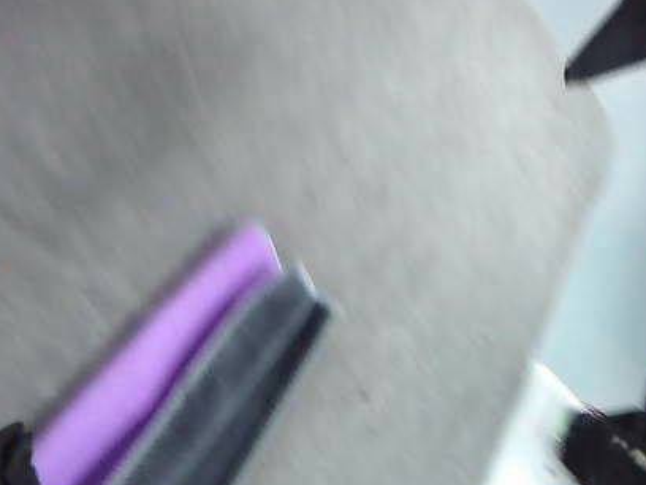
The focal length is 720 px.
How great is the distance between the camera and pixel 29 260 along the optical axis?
0.399 meters

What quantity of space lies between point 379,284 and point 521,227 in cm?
19.5

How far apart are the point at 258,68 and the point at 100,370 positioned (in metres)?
0.260

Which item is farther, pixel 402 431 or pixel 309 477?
pixel 402 431

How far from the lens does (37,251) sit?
403 mm

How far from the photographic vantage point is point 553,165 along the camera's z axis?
741mm

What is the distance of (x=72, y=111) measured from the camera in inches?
17.44

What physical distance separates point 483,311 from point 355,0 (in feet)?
0.950

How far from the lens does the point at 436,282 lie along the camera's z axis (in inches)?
23.11

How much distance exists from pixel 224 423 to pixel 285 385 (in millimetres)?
55

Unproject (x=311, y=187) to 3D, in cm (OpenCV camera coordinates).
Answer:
(-0.9, -4.1, 54.2)

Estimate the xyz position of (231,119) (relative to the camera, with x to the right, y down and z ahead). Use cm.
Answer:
(-6.5, -8.8, 51.7)

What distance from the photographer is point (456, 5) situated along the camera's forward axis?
72.1 centimetres

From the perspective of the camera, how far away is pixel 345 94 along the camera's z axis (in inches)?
23.38

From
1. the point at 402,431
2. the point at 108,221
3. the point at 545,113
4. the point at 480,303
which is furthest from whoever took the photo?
the point at 545,113

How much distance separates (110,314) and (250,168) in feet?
0.504

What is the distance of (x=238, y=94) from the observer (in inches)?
20.75

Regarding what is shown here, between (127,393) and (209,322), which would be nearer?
(127,393)

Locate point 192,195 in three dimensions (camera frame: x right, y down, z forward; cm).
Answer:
(-8.6, -3.1, 47.6)

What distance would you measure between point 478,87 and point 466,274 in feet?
0.657

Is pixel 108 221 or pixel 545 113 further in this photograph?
pixel 545 113

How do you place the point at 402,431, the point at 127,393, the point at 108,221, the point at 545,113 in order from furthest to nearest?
the point at 545,113
the point at 402,431
the point at 108,221
the point at 127,393

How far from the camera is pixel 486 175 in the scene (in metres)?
0.670
